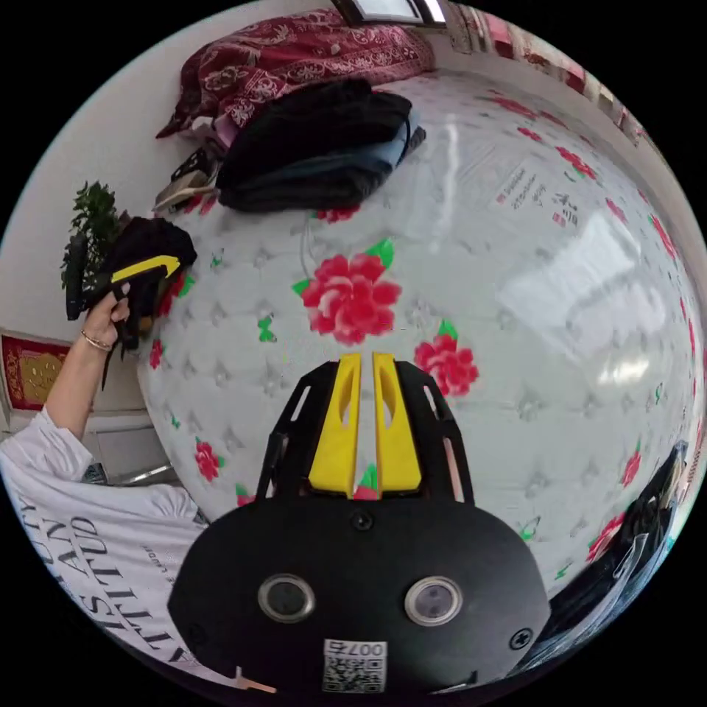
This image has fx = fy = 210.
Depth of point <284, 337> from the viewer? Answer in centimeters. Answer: around 33.6 centimeters
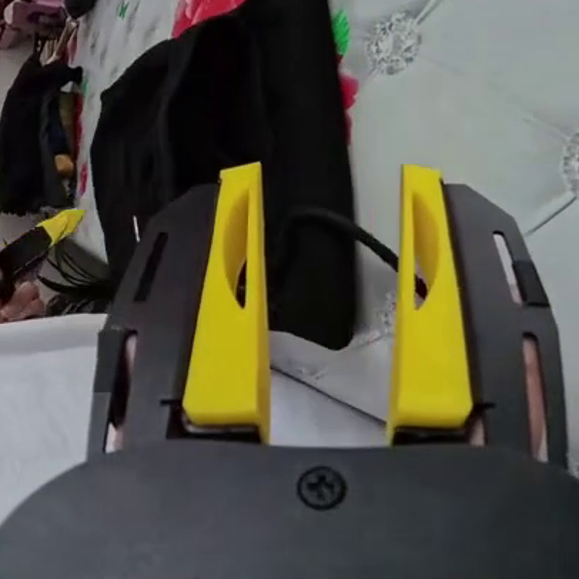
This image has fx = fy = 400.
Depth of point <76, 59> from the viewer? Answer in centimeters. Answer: around 99.8 centimeters
